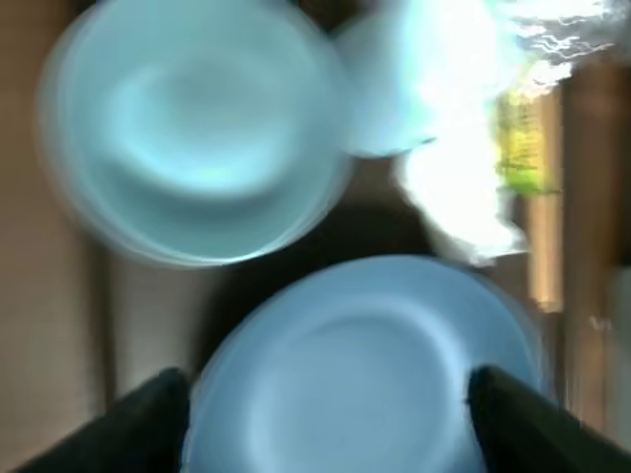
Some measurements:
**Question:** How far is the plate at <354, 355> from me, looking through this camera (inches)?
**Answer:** 10.0 inches

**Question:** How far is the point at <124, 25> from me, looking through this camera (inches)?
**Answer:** 7.1 inches

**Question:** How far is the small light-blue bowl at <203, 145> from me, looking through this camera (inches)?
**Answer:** 8.8 inches

